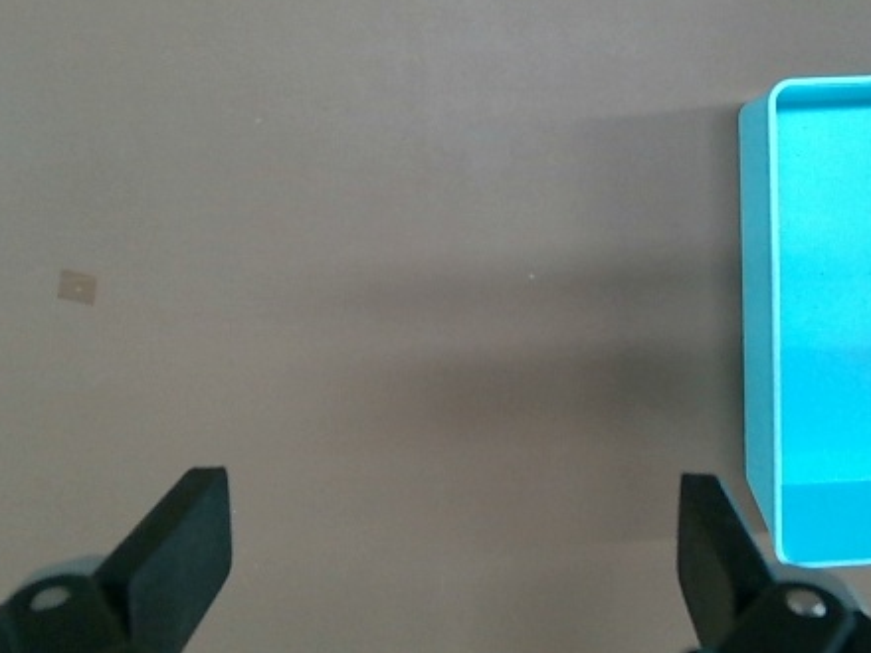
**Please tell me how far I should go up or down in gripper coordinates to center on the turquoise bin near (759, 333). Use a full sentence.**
The gripper's vertical error to the turquoise bin near (759, 333), expressed in its own frame, is 2.7 inches down.

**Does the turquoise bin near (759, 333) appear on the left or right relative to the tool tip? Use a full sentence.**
In the photo, the turquoise bin near (759, 333) is found to the right of the gripper.

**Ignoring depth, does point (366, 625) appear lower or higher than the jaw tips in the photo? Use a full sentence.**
In the photo, point (366, 625) appears lower than the jaw tips.

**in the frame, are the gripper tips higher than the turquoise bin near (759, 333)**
No.

